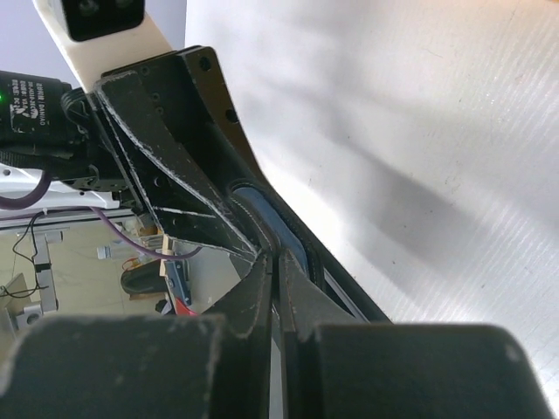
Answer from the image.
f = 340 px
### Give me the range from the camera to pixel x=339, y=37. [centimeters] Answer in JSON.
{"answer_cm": 27}

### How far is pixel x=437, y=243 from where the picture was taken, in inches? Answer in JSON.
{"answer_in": 8}

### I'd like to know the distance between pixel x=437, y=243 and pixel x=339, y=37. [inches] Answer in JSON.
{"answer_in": 7}

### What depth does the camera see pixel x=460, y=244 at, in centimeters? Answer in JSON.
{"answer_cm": 20}

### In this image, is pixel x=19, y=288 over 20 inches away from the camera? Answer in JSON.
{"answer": true}

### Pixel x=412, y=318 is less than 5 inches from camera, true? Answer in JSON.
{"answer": false}

